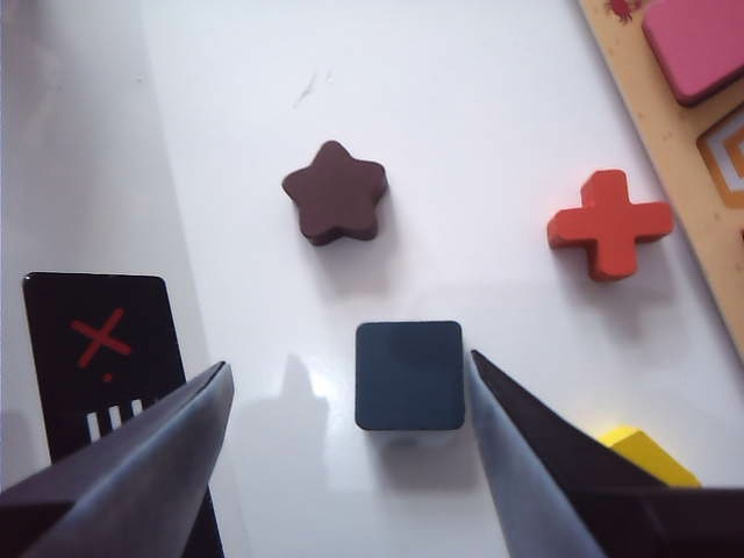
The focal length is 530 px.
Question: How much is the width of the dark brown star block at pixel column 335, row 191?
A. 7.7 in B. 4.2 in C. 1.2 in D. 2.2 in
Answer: C

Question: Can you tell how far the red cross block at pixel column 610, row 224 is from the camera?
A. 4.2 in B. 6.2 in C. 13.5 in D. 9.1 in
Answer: B

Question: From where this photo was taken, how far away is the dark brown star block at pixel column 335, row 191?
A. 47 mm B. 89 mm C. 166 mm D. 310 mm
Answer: C

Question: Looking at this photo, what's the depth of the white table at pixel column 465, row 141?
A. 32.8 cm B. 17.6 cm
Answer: B

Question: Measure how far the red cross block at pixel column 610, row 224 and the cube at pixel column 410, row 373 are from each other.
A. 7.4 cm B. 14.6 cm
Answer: A

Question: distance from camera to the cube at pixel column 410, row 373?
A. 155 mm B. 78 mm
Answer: A

